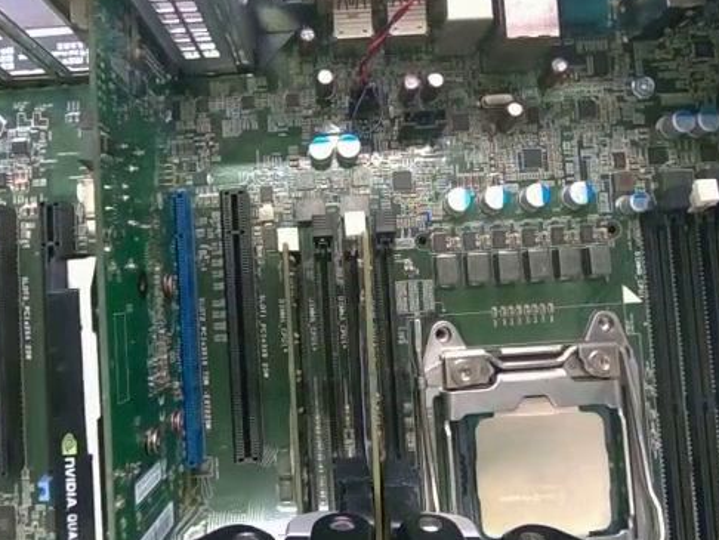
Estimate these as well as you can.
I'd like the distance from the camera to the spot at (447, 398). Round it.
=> Estimated at 20cm.
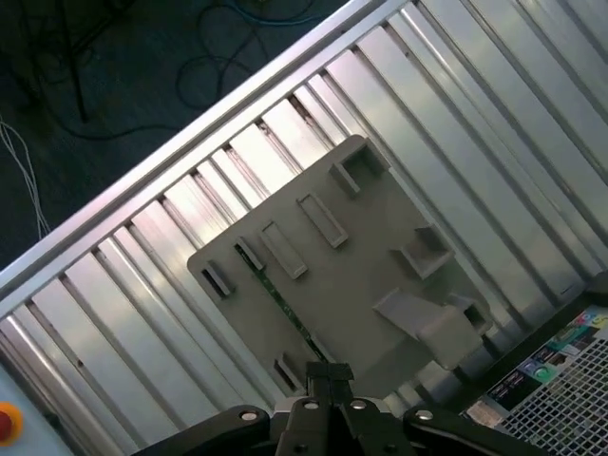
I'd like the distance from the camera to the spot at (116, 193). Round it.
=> Estimated at 36cm.
